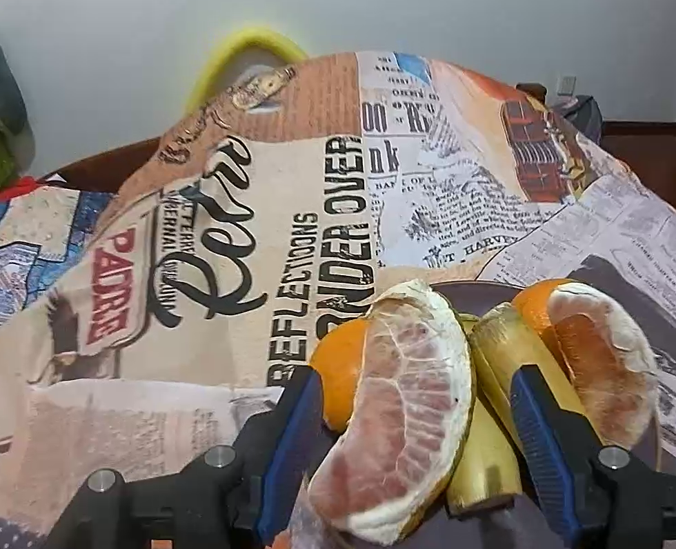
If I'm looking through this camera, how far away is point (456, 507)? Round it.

It's 16 centimetres away.

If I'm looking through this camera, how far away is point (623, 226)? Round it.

It's 32 centimetres away.

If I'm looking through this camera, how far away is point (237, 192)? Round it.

It's 43 centimetres away.

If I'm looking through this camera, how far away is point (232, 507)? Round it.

It's 7 centimetres away.

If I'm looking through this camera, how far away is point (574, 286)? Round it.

It's 16 centimetres away.

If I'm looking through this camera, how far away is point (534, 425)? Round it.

It's 9 centimetres away.

